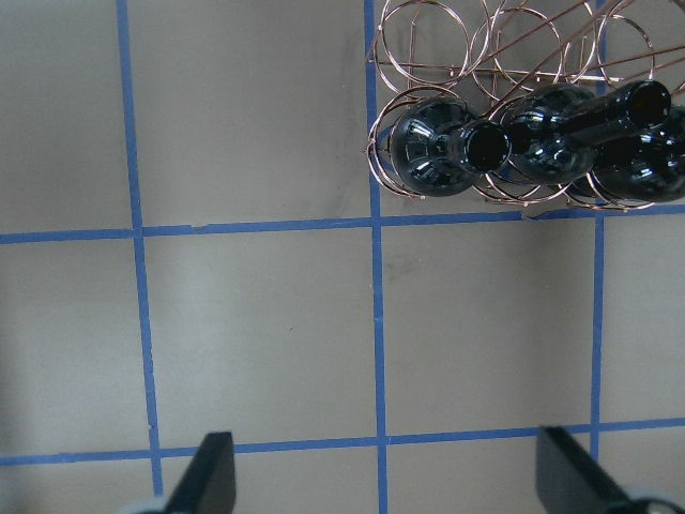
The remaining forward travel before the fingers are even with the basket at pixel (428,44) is 35.8 cm.
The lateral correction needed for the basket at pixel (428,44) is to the right.
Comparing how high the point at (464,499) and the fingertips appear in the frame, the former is lower.
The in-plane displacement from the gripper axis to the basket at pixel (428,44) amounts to 7.1 cm to the right and 23.9 cm up.
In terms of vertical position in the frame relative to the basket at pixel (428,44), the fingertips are further down.
